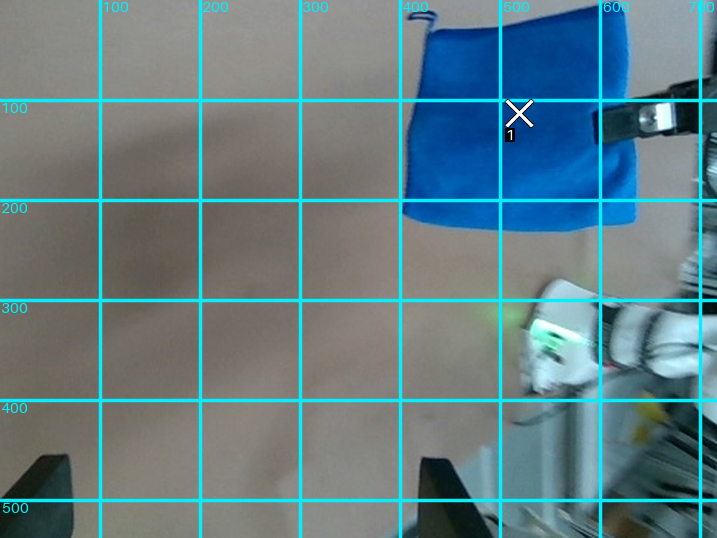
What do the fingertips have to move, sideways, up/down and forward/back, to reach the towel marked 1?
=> right 0.162 meters, up 0.143 meters, forward 0.226 meters
